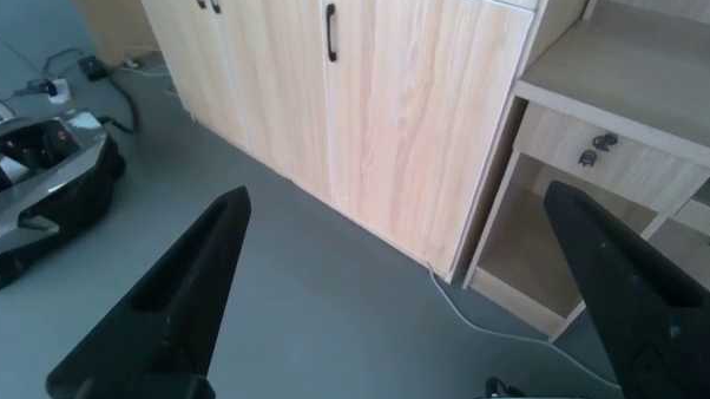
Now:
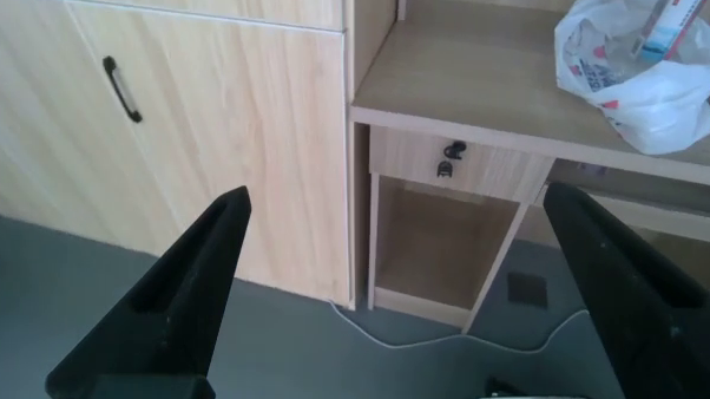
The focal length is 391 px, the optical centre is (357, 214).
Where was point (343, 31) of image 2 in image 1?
[535, 10]
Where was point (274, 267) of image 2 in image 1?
[393, 218]
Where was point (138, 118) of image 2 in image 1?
[334, 58]
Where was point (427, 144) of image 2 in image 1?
[578, 130]
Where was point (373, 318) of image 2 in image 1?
[464, 295]
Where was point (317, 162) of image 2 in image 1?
[469, 126]
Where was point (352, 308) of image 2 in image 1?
[447, 281]
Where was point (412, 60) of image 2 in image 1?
[586, 55]
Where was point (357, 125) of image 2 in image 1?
[517, 99]
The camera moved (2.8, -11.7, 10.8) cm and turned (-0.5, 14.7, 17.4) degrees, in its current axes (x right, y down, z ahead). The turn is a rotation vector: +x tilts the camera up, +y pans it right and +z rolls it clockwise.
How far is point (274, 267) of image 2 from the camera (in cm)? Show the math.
Same point in image 1: (393, 218)
Lens distortion: small
Without the rotation = (393, 218) rotated by (0.5, -14.7, -17.4) degrees = (293, 219)
Parallax in y = 219 - 267 = -48 px
Pixels from centre = 219 - 214 = 5 px
Depth = (focal length * move down - pixels from centre * move ahead) / parallax = (391 * (-11.7) - 5 * 10.8) / (-48) = (-4574.7 - 54) / (-48) = -4628.7 / (-48) = 96.4 cm
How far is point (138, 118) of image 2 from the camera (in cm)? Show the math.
Same point in image 1: (334, 58)
Lens distortion: small
Without the rotation = (334, 58) rotated by (0.5, -14.7, -17.4) degrees = (180, 74)
Parallax in y = 74 - 118 = -44 px
Pixels from centre = 74 - 214 = -140 px
Depth = (focal length * move down - pixels from centre * move ahead) / parallax = (391 * (-11.7) - (-140) * 10.8) / (-44) = (-4574.7 - (-1512)) / (-44) = -3062.7 / (-44) = 69.6 cm
